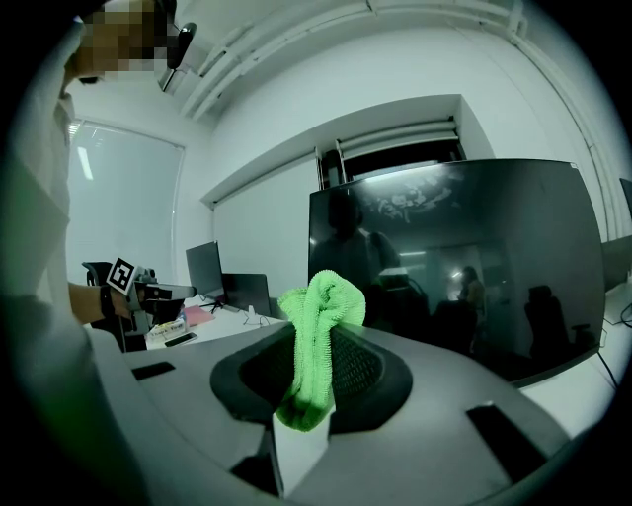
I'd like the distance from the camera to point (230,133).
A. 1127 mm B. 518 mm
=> A
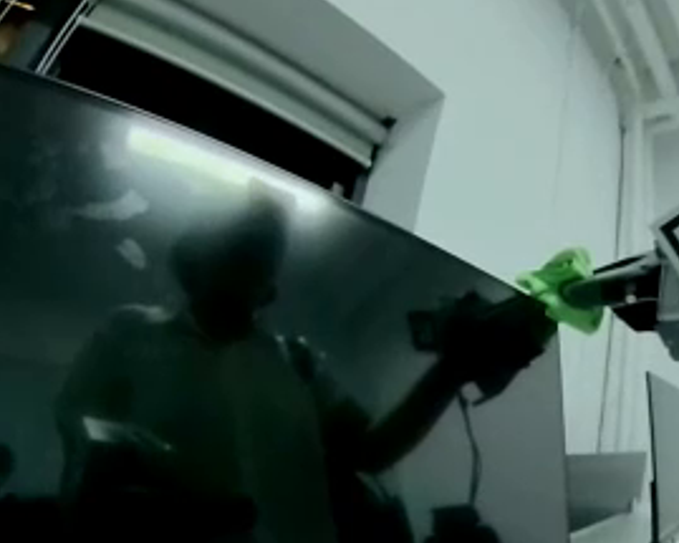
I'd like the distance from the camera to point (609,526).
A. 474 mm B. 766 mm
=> B
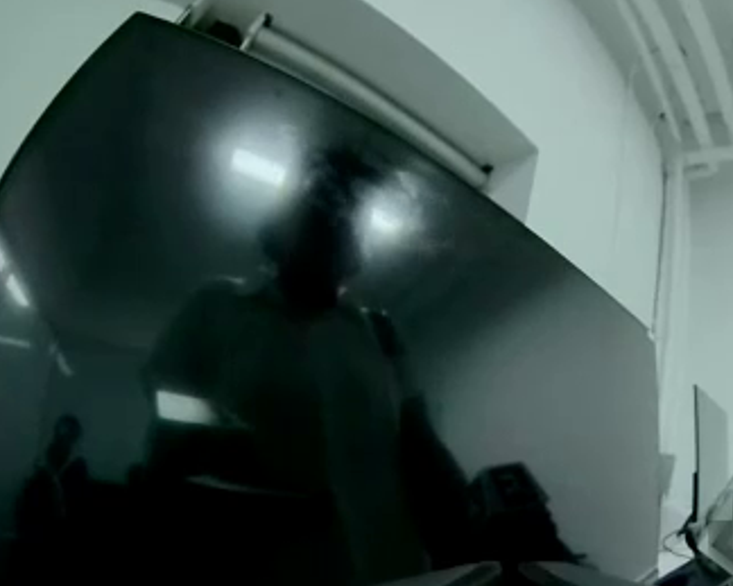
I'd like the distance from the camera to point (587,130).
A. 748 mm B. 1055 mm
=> B
